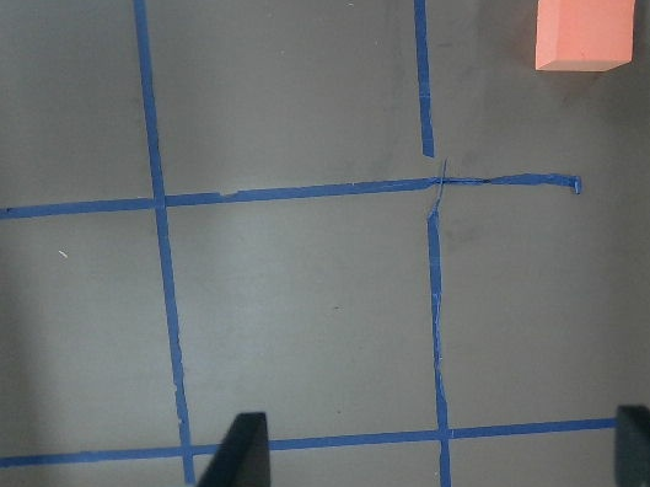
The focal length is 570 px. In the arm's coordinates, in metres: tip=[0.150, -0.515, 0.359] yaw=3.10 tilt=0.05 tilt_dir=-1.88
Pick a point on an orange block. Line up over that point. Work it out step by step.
Orange block: at (587, 25)
Spot straight below the gripper: (407, 260)
Error right in the picture ≈ 0.140 m
Error up in the picture ≈ 0.187 m
Picture right, in the arm's axes = (cos(yaw), sin(yaw)) = (cos(3.10), sin(3.10)) = (-0.999, 0.042)
Picture up, in the arm's axes = (-sin(yaw), cos(yaw)) = (-0.042, -0.999)
Move = error right × picture right + error up × picture up = 0.140 × (-0.999, 0.042) + 0.187 × (-0.042, -0.999) = (-0.148, -0.181) m
New position = tip + move = (0.150, -0.515) + (-0.148, -0.181) = (0.002, -0.696) m
Length of the move = √((-0.148)² + (-0.181)²) = 0.234 m
Lined up before the move (within 0.02 m)? 0.234 ≥ 0.02, so no
